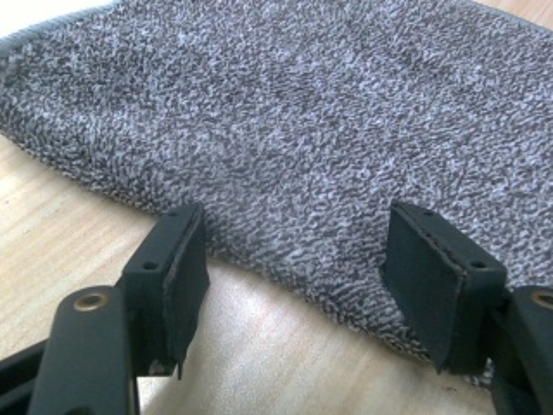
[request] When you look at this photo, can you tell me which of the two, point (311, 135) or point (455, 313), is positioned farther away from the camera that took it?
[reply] point (311, 135)
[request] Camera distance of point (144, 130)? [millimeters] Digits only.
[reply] 106
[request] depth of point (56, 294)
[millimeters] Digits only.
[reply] 103
